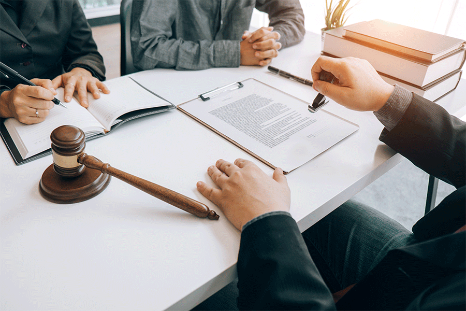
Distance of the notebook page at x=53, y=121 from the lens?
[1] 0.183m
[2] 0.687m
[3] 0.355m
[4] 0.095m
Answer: 2
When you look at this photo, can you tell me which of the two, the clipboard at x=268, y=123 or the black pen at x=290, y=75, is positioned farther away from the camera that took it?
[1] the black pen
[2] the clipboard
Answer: 1
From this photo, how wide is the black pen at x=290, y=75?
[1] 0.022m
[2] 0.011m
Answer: 2
